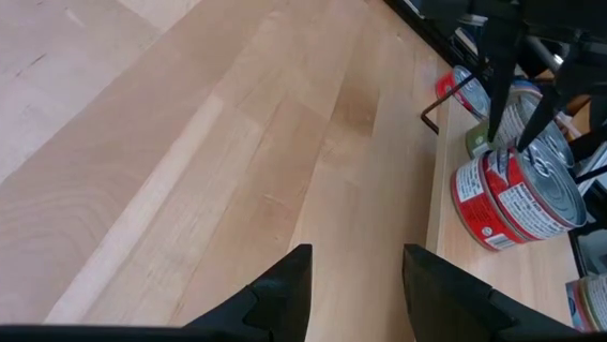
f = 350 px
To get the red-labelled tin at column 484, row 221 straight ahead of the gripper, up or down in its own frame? Down.
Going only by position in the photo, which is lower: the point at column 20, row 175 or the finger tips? The finger tips.
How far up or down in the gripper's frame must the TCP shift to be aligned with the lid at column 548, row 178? 0.9 in down.
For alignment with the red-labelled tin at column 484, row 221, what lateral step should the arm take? 4.6 in right.
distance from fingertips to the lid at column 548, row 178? 9.1 in.
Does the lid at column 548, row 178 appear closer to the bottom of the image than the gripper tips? No.
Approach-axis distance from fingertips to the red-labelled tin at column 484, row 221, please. 6.5 in.
